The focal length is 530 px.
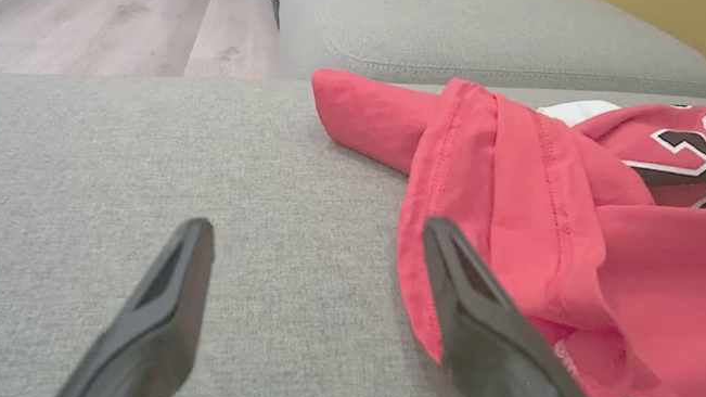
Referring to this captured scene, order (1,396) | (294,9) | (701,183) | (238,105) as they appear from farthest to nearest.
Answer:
(294,9), (238,105), (701,183), (1,396)

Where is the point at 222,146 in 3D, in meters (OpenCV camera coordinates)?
(-0.074, -0.029, 0.297)

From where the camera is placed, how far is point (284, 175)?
278 mm

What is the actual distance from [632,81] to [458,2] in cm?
24.5

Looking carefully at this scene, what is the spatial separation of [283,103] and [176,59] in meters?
1.218

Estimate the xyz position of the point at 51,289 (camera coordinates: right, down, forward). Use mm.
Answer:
(-116, 35, 197)

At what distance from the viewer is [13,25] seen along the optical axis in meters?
1.552

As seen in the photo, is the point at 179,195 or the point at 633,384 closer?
the point at 633,384

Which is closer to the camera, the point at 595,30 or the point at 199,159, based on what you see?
the point at 199,159

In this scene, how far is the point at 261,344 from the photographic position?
0.617 ft

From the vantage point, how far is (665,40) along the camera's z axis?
0.747 m

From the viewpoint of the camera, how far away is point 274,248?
0.749 ft

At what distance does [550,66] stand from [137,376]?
652mm

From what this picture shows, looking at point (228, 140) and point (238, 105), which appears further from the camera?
point (238, 105)

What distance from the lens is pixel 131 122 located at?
0.318 m

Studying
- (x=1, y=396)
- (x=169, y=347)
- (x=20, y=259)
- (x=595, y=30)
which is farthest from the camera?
(x=595, y=30)

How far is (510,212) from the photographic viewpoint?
0.239 m

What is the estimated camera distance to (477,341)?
0.080 meters

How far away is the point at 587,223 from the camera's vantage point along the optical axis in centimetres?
22.2

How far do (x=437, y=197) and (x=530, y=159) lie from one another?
4.9cm

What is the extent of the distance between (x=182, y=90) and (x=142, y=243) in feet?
0.618

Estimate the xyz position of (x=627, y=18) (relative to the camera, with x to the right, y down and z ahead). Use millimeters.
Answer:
(412, -271, 819)

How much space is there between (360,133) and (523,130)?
0.083 m
